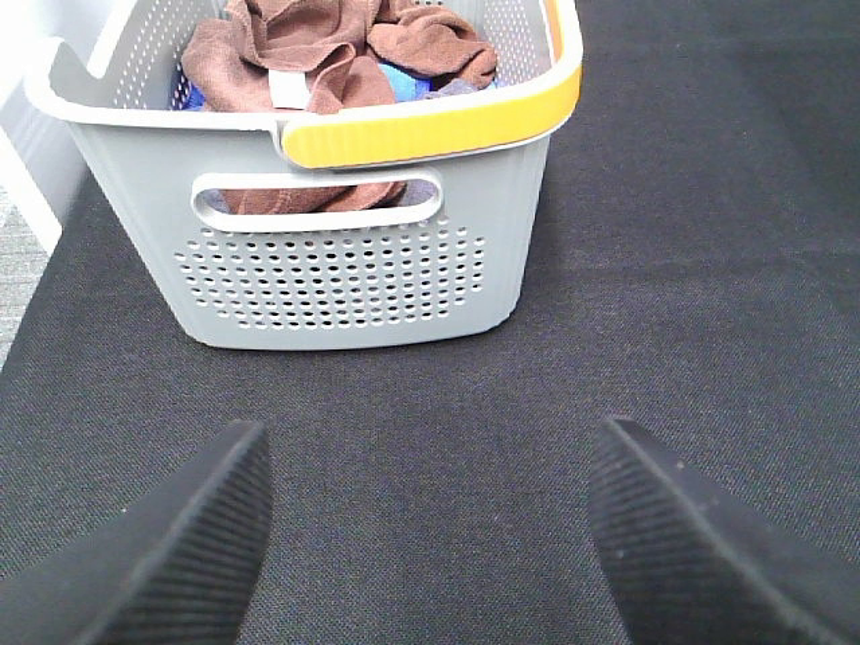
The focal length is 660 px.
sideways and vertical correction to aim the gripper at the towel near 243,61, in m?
left: 0.127 and up: 0.058
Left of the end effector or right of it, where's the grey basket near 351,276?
left
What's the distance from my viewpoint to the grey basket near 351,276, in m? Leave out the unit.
0.363
